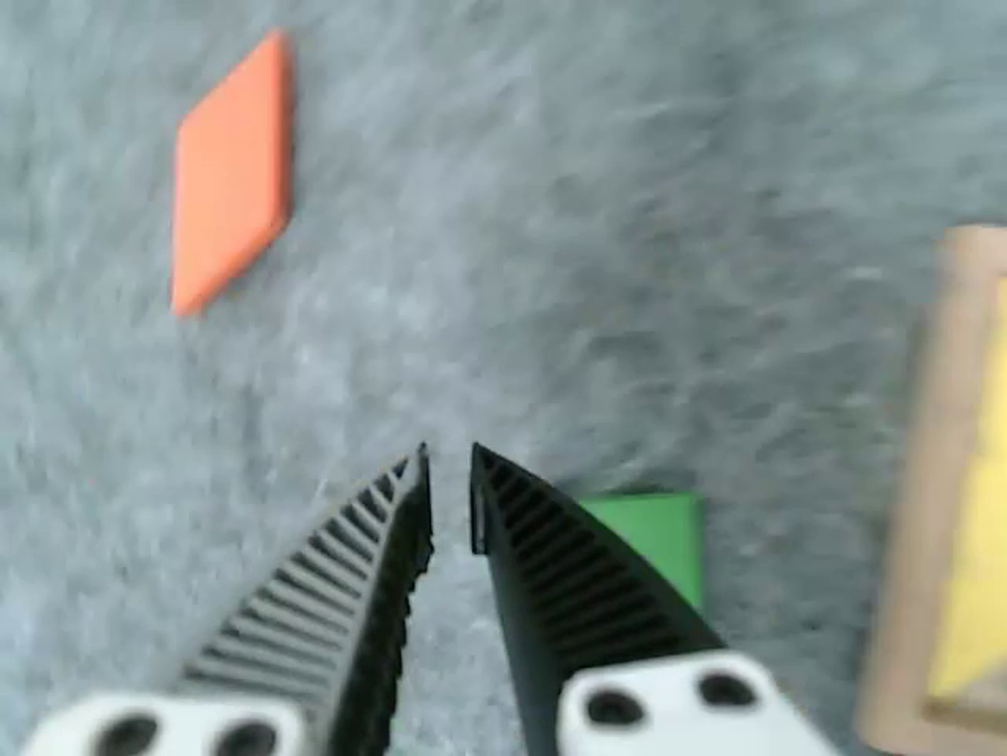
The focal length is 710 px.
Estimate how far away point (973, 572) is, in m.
0.160
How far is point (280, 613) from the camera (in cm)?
8.7
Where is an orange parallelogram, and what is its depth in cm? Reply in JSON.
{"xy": [232, 172], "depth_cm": 17.4}
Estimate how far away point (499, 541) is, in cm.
10.5
